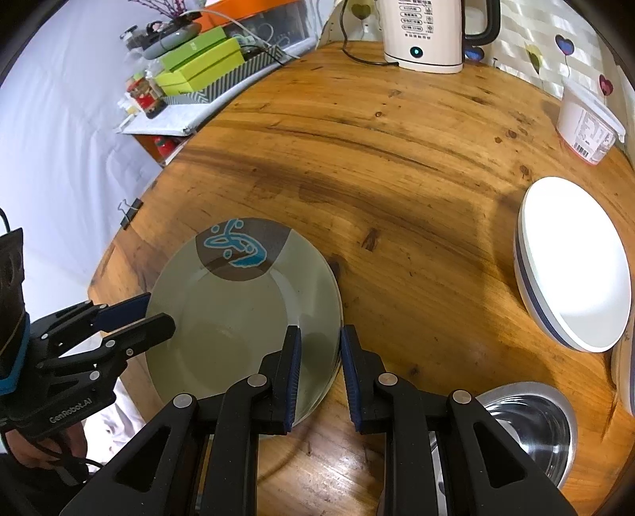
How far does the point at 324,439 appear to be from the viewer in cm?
13.0

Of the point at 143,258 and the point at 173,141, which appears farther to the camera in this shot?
the point at 173,141

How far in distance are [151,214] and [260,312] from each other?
248 mm

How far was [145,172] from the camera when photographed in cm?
86.9

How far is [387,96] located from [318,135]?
0.120 m

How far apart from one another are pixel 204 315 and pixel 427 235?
0.558 feet

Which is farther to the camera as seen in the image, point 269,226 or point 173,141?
point 173,141

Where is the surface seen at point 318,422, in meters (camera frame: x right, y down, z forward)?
(0.001, 0.099, 0.136)

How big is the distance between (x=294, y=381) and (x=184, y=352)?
0.111 metres

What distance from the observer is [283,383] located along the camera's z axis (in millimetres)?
78

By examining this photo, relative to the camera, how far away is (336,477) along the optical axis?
0.382ft

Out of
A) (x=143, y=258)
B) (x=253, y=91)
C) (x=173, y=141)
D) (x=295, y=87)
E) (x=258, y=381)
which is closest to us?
(x=258, y=381)

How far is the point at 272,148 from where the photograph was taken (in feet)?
0.816

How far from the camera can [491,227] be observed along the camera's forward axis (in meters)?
0.156

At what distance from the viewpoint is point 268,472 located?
0.126 m

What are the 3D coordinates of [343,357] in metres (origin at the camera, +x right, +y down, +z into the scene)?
(0.012, 0.038, 0.102)

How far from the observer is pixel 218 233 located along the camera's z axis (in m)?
0.162
